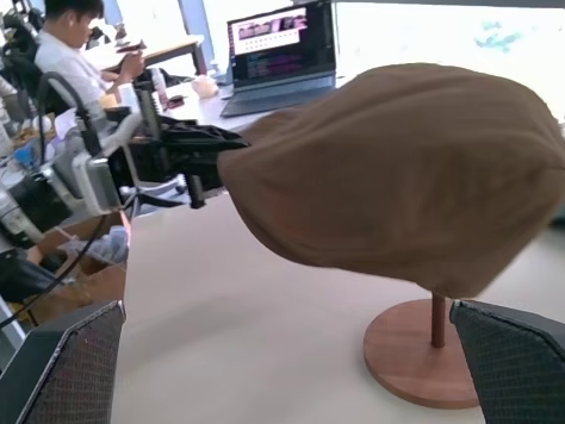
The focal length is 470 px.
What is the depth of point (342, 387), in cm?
43.5
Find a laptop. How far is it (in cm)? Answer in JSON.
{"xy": [283, 48], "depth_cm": 129.9}
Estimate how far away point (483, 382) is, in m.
0.09
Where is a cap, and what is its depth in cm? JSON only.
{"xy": [423, 173], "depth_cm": 26.8}
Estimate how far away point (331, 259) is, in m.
0.31
